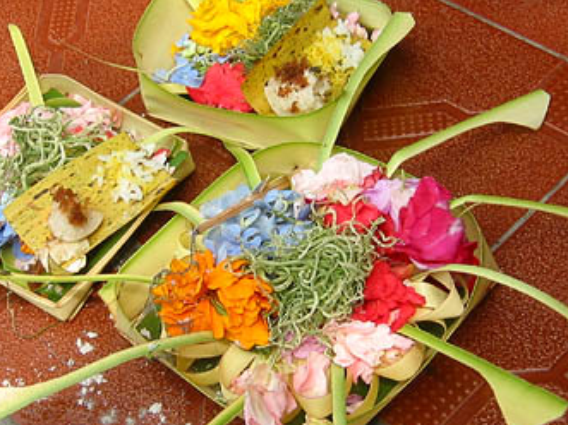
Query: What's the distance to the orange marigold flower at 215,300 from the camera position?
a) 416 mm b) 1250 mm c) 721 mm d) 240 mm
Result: c)
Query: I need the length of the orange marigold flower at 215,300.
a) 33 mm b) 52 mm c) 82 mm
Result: b)
